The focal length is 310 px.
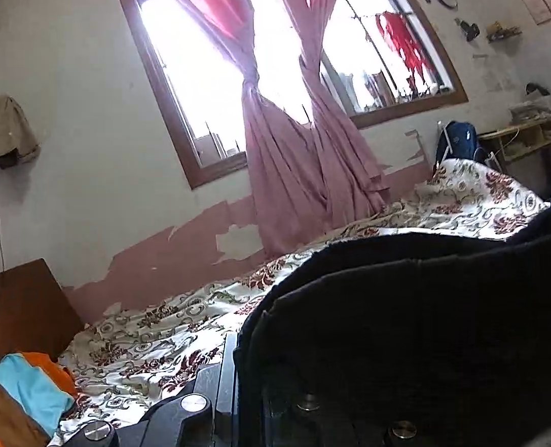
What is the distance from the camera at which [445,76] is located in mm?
1638

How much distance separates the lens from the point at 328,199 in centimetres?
147.1

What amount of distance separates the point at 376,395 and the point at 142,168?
152.7 cm

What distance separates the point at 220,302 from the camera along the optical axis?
112.2 cm

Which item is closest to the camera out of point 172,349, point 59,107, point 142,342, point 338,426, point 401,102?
point 338,426

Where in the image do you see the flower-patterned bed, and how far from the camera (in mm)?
[160,340], 1019 mm

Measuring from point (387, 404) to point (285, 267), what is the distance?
43.00 inches

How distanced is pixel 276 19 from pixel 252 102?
0.564 metres

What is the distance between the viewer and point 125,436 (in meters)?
0.056

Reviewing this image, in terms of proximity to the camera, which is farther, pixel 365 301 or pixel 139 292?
pixel 139 292

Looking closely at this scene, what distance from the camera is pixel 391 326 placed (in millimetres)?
94

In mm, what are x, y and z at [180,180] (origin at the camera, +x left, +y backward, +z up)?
(450, -1450, 214)

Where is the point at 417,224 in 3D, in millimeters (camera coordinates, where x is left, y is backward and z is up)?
(-568, -1162, 11)

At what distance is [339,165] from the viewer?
1.467 m

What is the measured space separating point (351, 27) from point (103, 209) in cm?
174.5

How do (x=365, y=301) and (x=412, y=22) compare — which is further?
(x=412, y=22)

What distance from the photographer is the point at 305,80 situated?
1501 mm

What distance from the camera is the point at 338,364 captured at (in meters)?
0.094
